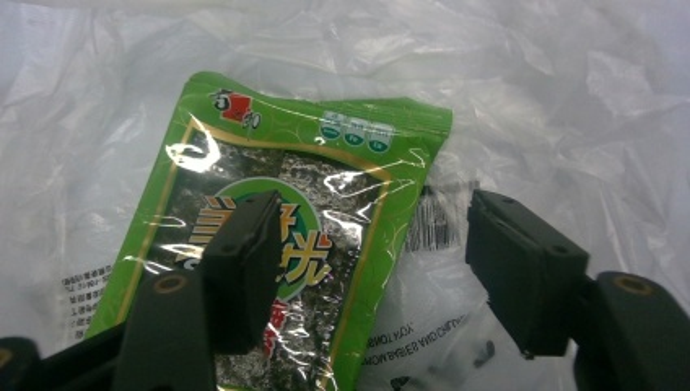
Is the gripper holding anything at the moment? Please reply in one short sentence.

No, its jaws are open and don't appear to be gripping anything.

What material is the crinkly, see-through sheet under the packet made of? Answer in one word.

Plastic

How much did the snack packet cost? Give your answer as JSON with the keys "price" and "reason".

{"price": null, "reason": "The photo doesn't show what the packet cost, so I can't tell."}

What's the camera depth reading for the green seaweed snack packet at pixel column 342, row 155? A rough figure will do. Don't use digits.

one hundred thirty-eight millimetres

